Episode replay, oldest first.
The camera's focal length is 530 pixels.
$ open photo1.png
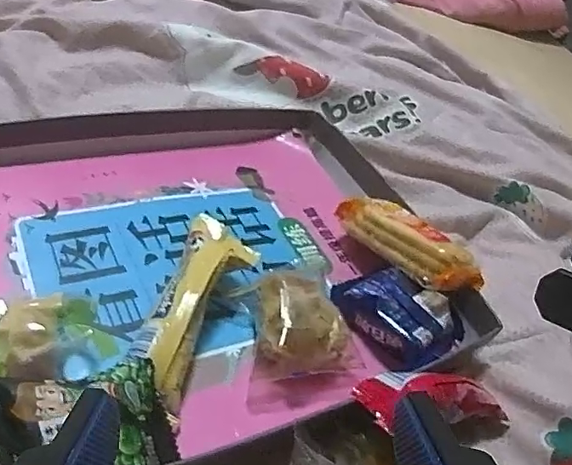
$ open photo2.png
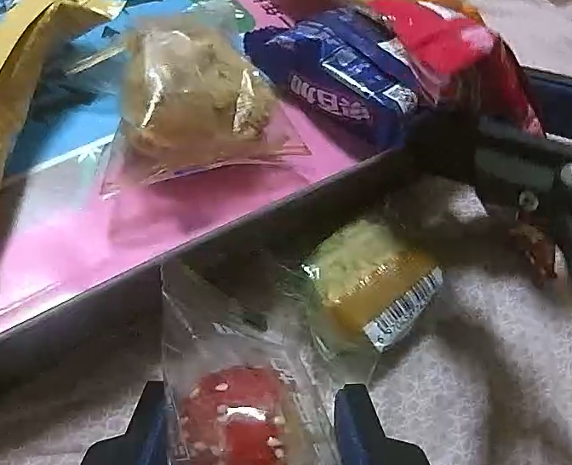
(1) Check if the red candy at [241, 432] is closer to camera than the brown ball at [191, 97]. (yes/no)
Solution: Yes.
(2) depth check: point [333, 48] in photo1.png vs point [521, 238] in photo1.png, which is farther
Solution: Point [333, 48] in photo1.png is the more distant one.
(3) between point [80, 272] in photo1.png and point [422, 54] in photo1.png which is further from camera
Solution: It's point [422, 54] in photo1.png.
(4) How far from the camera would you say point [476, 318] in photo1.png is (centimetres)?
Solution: Roughly 30.6 centimeters.
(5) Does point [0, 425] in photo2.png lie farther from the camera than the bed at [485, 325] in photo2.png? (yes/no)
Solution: No.
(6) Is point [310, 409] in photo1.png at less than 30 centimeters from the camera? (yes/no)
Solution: Yes.
